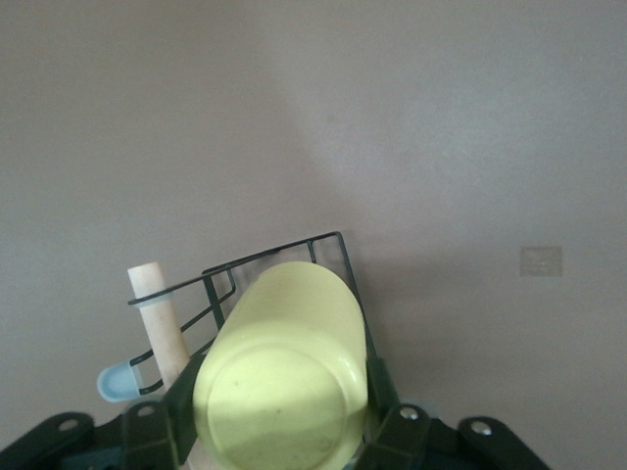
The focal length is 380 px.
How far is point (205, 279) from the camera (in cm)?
33.9
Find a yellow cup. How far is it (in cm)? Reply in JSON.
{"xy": [281, 386], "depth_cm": 11.6}
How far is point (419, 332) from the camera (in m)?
0.316
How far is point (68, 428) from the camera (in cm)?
10.4
